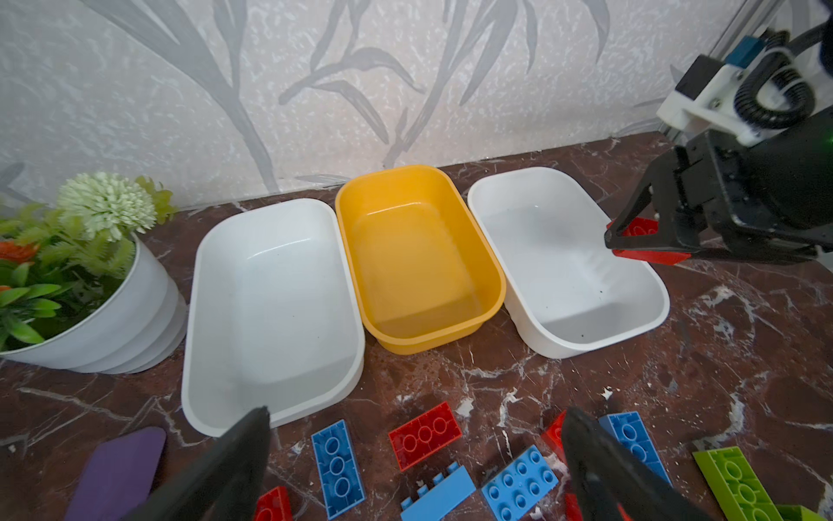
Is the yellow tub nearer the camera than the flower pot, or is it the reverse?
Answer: flower pot
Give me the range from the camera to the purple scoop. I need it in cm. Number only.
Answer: 26.1
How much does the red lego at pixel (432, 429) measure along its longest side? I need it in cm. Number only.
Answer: 6.4
